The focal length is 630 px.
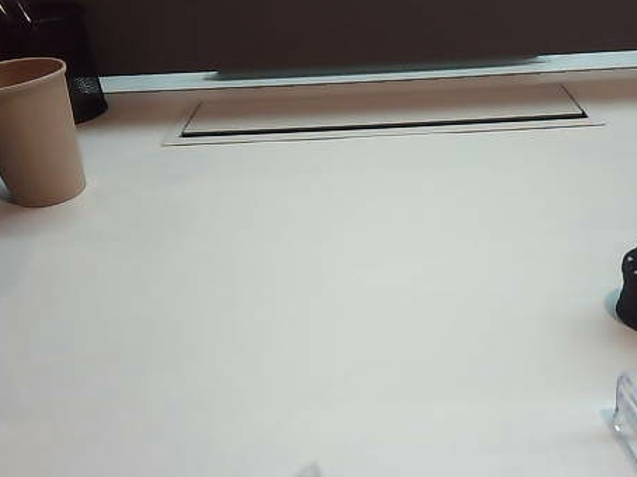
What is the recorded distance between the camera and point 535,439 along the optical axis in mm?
264

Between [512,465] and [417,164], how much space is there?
0.298 meters

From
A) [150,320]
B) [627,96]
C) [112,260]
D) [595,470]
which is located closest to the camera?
[595,470]

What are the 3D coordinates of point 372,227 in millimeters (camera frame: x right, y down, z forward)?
(37, -7, 433)

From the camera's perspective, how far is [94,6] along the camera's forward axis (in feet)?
2.210

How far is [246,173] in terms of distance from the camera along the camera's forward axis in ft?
1.721

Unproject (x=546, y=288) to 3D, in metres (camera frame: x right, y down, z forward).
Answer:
(0.131, 0.029, 0.356)

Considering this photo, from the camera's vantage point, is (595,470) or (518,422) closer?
(595,470)

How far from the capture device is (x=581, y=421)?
271 mm

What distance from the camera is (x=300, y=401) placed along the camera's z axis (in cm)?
29.9

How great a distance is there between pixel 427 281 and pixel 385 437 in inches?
4.73

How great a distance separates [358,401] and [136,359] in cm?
12.0

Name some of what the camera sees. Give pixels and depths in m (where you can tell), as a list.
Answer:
- paper cup [23, 129]: 0.464 m
- dark pen holder [59, 49]

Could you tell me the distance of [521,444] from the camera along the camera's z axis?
26.4 cm

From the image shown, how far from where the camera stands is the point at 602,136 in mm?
528

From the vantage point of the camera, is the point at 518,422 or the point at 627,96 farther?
the point at 627,96

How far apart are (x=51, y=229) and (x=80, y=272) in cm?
7.3

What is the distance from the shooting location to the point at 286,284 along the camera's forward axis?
38.4 cm
